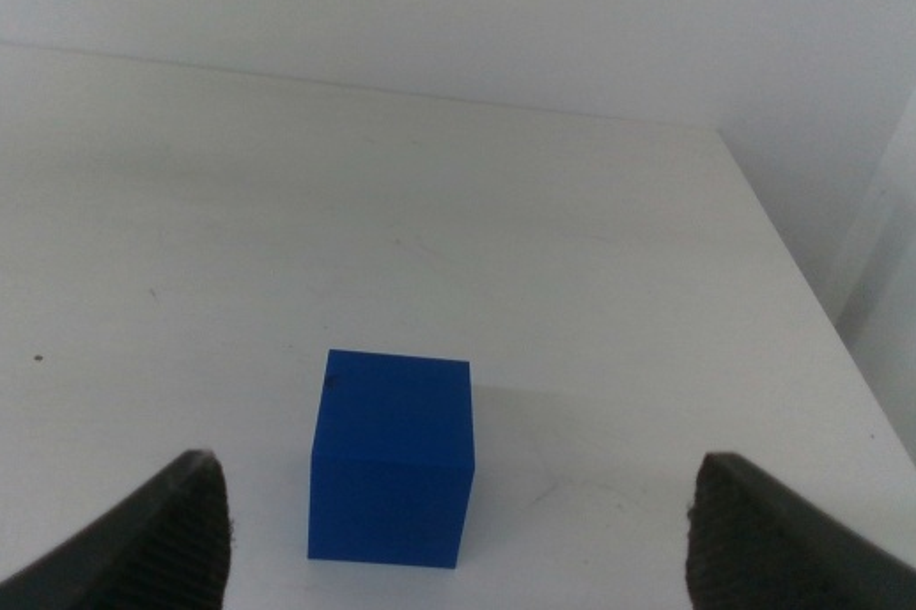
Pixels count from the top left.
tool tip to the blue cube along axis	109mm
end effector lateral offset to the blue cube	14mm left
